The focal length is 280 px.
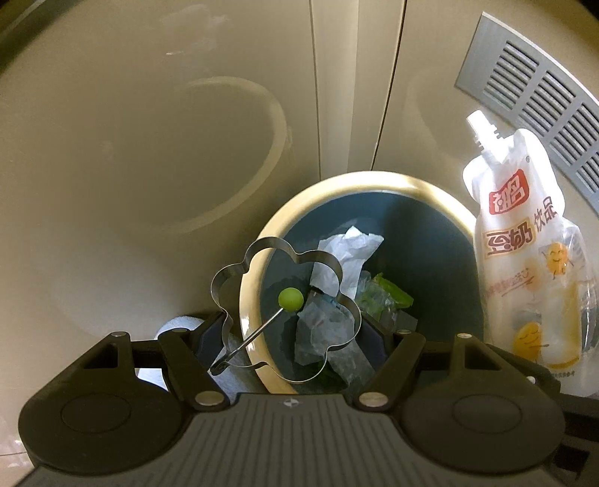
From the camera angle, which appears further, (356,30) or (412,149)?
(412,149)

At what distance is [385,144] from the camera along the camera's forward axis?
335 mm

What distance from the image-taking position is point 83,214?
12.7 cm

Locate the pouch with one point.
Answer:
(524,244)

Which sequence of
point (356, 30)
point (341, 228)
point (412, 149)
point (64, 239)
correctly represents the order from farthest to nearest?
point (341, 228) → point (412, 149) → point (356, 30) → point (64, 239)

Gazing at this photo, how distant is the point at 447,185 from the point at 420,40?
18.6 centimetres

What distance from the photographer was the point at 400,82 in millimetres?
237

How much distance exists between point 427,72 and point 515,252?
18.5cm

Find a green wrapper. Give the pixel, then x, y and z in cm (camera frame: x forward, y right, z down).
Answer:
(389,296), at (45.9, 16.3, 7.7)

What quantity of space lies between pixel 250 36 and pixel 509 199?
192mm

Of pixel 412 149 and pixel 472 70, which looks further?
pixel 412 149

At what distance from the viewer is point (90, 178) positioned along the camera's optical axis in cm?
11.9

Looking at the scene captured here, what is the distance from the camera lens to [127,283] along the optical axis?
0.197 meters

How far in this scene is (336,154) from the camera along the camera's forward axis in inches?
14.59

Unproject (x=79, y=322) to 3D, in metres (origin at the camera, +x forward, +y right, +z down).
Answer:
(0.167, -0.170, 0.056)

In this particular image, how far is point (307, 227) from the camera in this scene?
1.070ft

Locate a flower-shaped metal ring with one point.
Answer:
[285,255]

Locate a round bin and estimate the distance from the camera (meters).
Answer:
(374,180), 0.301 meters

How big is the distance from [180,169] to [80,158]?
7.6 cm

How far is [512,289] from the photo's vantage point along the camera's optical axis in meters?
0.126

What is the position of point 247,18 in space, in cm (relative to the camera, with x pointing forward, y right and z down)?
(12.5, -2.9, -14.2)

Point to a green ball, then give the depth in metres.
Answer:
(290, 299), 0.143 metres
